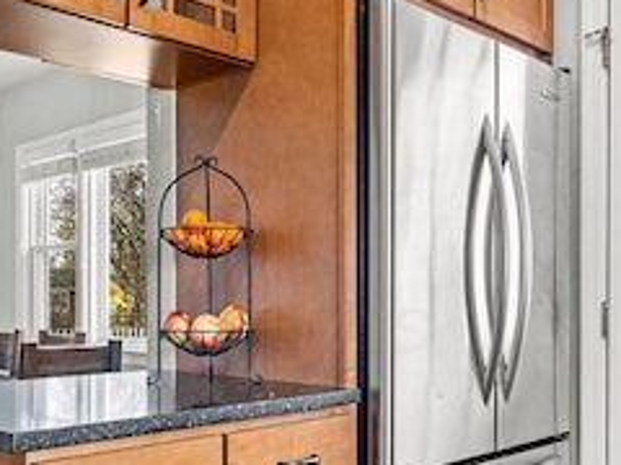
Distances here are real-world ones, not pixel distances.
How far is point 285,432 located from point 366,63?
874mm

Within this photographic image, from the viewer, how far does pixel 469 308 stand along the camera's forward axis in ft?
6.91

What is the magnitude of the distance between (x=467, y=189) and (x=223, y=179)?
63cm

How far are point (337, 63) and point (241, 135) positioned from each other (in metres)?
0.35

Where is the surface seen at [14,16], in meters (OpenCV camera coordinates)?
(-0.62, -0.45, 1.75)

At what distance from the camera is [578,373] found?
2.59 m

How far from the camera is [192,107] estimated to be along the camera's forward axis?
7.58 feet

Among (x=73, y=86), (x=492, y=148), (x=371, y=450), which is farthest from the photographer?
(x=73, y=86)

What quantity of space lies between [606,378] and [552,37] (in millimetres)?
1079

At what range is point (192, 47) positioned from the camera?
6.52ft

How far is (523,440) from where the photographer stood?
2281 millimetres

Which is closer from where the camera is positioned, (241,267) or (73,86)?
(241,267)

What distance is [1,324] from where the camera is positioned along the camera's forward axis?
5.53 m

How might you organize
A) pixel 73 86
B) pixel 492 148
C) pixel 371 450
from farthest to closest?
pixel 73 86, pixel 492 148, pixel 371 450

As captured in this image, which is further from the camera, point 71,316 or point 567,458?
point 71,316

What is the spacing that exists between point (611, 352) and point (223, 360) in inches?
47.4

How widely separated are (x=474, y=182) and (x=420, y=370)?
0.52m

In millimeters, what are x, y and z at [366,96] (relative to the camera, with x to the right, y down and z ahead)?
(124, -307, 1960)

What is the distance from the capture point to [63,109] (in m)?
5.05

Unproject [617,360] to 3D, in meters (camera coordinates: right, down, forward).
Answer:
(0.92, 0.39, 2.51)

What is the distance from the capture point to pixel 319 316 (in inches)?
76.0

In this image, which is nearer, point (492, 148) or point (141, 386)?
point (141, 386)

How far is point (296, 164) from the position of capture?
2014 millimetres
